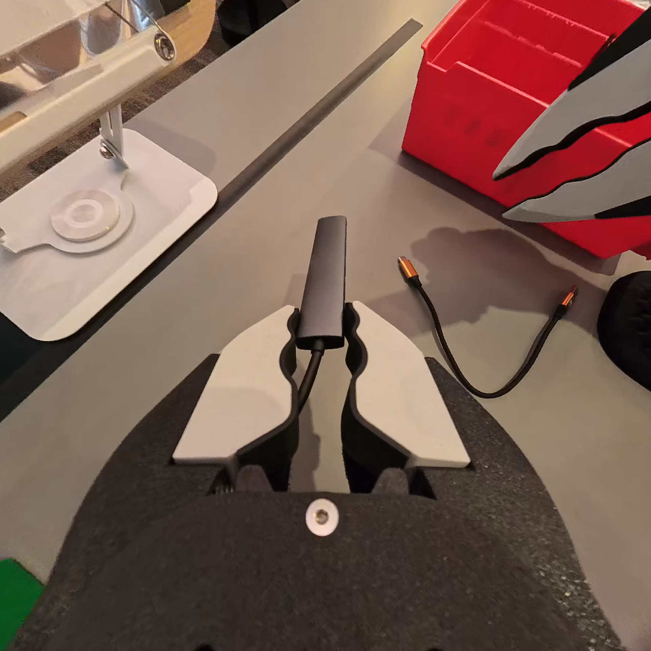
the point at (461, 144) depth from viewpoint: 29.0 centimeters
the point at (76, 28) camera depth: 14.6 centimeters
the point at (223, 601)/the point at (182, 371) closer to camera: The point at (223, 601)
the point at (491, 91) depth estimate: 23.8 centimeters
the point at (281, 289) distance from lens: 27.4 centimeters
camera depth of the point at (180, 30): 18.2 centimeters
